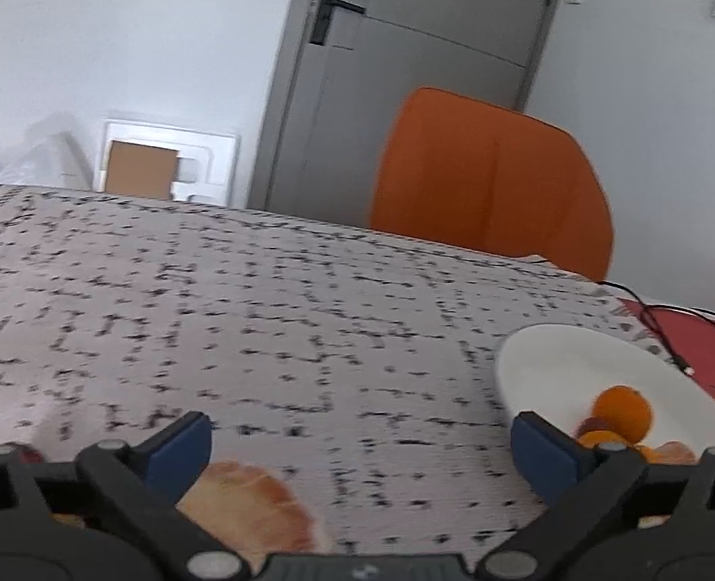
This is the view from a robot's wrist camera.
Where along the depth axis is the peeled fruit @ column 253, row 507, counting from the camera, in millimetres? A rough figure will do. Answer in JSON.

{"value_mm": 186}

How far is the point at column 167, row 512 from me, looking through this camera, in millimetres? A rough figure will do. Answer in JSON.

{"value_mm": 71}

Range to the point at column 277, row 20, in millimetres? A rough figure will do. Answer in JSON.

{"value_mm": 1433}

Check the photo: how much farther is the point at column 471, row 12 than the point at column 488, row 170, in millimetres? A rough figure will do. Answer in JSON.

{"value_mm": 691}

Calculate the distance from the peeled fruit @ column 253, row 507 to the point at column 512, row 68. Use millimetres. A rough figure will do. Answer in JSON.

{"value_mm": 1782}

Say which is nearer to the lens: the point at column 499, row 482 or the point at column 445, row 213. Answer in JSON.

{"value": "point at column 499, row 482"}

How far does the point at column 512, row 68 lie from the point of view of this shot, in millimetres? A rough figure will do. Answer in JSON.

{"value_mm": 1621}

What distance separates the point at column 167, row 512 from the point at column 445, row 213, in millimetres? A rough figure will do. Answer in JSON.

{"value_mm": 738}

